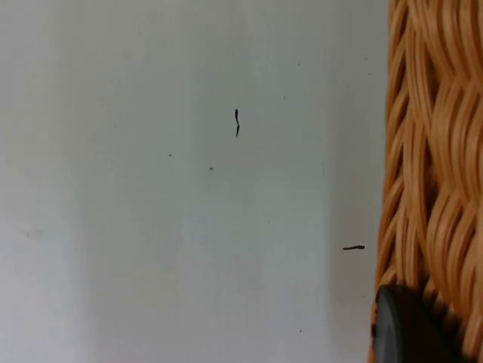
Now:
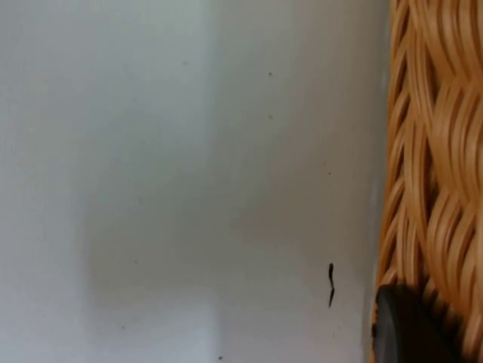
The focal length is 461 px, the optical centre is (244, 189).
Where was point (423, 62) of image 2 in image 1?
moved
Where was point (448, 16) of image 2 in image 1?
moved
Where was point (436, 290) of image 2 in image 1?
on the gripper
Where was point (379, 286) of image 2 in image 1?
on the gripper
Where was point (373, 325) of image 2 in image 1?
on the gripper
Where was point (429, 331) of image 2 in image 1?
on the gripper
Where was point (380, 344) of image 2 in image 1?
on the gripper
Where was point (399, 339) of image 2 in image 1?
on the gripper
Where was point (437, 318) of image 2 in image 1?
on the gripper
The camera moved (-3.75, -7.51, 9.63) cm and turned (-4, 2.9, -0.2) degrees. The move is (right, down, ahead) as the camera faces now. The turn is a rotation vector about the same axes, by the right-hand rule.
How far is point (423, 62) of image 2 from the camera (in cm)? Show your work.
In image 1: it moved, so can't triangulate
Depth by eye ≈ 9.4 cm
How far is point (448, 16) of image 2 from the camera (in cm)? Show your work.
In image 1: it moved, so can't triangulate
Depth by eye ≈ 8.8 cm
